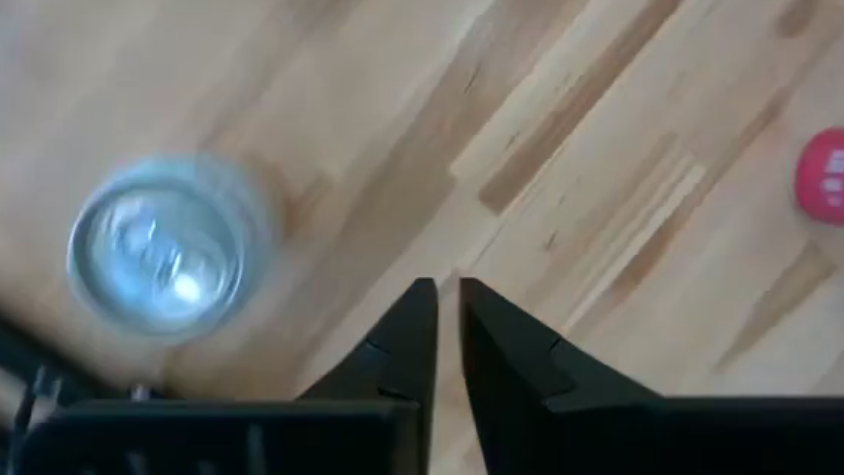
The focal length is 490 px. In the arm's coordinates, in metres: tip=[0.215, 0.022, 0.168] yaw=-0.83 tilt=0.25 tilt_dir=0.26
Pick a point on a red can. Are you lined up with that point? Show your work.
Red can: at (840, 162)
Where the gripper would land: (388, 211)
Error right in the image ≈ 0.273 m
Error up in the image ≈ 0.028 m
Image right, in the arm's axes = (cos(yaw), sin(yaw)) = (cos(-0.83), sin(-0.83)) = (0.675, -0.738)
Image up, in the arm's axes = (-sin(yaw), cos(yaw)) = (0.738, 0.675)
Move = error right · image right + error up · image up = 0.273 · (0.675, -0.738) + 0.028 · (0.738, 0.675) = (0.205, -0.183) m
Goal = tip + move = (0.215, 0.022) + (0.205, -0.183) = (0.420, -0.161) m
Distance to move = √(0.205² + (-0.183)²) = 0.275 m
Lined up (within 0.02 m)? 0.275 ≥ 0.02, so no
